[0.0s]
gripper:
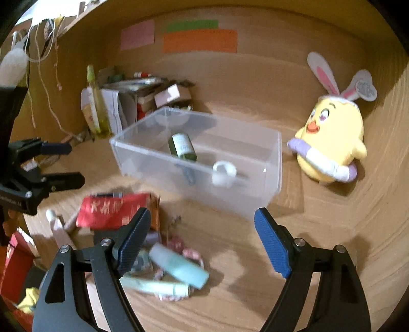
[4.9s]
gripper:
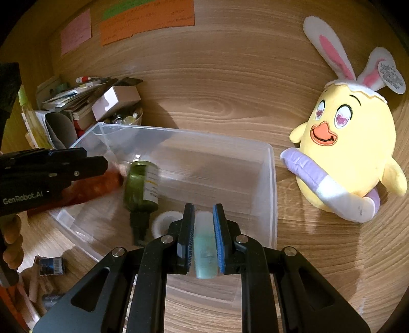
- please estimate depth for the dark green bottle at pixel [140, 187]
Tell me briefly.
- About 160 millimeters from the camera.
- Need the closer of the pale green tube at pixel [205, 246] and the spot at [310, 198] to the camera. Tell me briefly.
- The pale green tube at pixel [205, 246], I think.
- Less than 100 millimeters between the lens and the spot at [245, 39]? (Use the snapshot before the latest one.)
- no
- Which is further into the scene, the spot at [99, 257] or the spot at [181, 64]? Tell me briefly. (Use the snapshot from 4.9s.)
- Farther: the spot at [181, 64]
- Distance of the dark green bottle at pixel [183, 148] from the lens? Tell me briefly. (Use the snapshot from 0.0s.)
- 260 millimeters or so.
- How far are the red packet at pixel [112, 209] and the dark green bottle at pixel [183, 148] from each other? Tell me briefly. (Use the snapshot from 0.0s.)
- The distance is about 149 millimeters.
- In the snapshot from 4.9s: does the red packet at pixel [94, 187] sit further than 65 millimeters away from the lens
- yes
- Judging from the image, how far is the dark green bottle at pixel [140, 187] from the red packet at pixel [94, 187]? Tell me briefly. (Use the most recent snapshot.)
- It comes to 57 millimeters.
